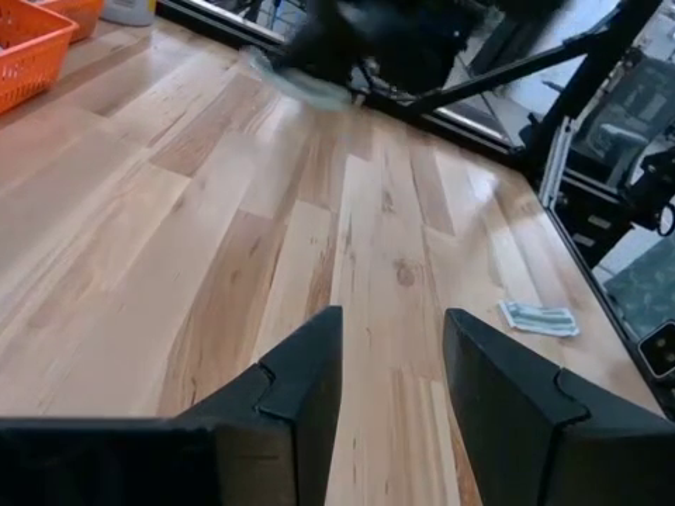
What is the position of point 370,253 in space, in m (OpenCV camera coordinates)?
(0.030, 0.001, 0.405)

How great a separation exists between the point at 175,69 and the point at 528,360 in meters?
0.571

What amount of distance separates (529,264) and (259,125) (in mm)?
344

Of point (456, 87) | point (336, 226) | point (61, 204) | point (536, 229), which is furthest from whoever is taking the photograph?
point (456, 87)

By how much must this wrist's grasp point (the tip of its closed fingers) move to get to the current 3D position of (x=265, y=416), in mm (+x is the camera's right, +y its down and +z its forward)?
(-24, 1, -49)

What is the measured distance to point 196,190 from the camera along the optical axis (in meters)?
0.379

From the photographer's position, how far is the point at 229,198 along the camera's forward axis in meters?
0.387

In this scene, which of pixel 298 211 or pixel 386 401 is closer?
pixel 386 401

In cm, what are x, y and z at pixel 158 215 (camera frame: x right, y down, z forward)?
(-13.1, -2.7, 33.7)

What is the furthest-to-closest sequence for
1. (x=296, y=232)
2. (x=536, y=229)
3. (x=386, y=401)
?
(x=536, y=229), (x=296, y=232), (x=386, y=401)

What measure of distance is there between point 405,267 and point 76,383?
26.9cm

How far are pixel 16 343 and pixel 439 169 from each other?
0.531 metres

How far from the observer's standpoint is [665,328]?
415 millimetres

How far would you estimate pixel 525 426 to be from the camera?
6.5 centimetres

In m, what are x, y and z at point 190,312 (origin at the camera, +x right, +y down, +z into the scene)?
(-0.090, 0.037, 0.281)

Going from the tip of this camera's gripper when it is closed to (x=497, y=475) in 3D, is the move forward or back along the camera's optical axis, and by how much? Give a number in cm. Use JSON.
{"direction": "back", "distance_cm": 3.3}

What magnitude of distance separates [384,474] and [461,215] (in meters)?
0.361

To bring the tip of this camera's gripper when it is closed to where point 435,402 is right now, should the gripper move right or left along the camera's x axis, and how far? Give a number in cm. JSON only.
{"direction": "right", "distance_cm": 5.1}

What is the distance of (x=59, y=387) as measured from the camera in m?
0.218

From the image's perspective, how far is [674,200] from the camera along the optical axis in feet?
2.641

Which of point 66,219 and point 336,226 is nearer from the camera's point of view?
point 66,219

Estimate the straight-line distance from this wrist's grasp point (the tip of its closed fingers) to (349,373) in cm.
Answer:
19.1

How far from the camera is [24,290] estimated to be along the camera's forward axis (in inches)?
9.86

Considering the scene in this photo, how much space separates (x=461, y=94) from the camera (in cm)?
70.8

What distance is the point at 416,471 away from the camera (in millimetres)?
253

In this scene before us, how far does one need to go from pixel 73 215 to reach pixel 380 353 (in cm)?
22.5

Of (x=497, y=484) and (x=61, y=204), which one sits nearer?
(x=497, y=484)
